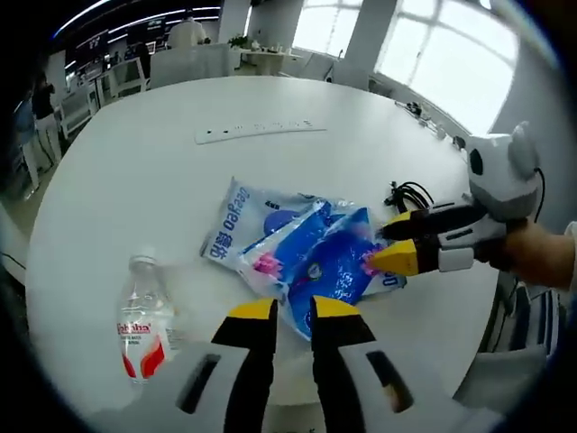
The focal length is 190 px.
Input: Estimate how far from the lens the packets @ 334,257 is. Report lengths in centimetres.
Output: Its depth is about 17.2 centimetres.
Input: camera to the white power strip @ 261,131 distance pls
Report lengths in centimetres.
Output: I'd estimate 34.9 centimetres.
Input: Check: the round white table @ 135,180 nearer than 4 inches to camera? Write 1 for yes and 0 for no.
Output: 0
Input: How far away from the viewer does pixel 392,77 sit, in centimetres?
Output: It's about 180.9 centimetres away.
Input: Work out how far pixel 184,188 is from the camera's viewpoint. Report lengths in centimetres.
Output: Looks like 22.3 centimetres.
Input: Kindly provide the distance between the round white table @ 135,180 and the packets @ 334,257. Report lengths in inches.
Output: Approximately 11.7 inches.
